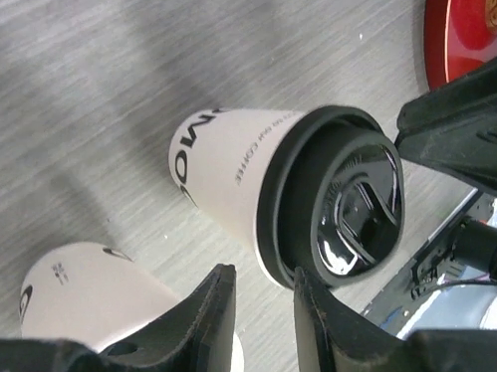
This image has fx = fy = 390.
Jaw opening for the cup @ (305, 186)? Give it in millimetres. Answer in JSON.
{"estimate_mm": 113}
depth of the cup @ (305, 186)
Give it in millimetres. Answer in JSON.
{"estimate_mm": 152}
